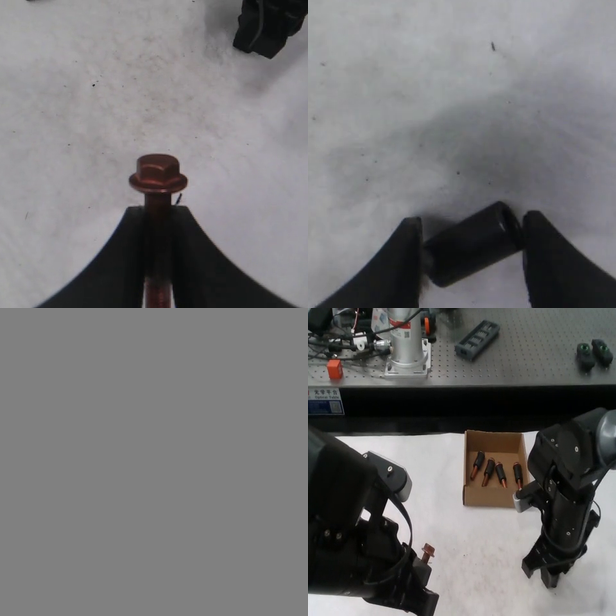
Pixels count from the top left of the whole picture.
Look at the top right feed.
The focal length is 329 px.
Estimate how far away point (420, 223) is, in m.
0.111
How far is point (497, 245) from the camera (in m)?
0.112
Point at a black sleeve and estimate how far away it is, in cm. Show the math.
Location: (467, 252)
Edge pixels: (459, 222), (482, 268)
Apparent size = √((482 - 459)² + (268 - 222)²) = 51 px
Real size ≈ 1.8 cm
Depth = focal length · real size / apparent size = 329 · 1.8 / 51 = 11.6 cm
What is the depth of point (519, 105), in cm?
10.4
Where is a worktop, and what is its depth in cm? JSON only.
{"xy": [453, 72], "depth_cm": 9.8}
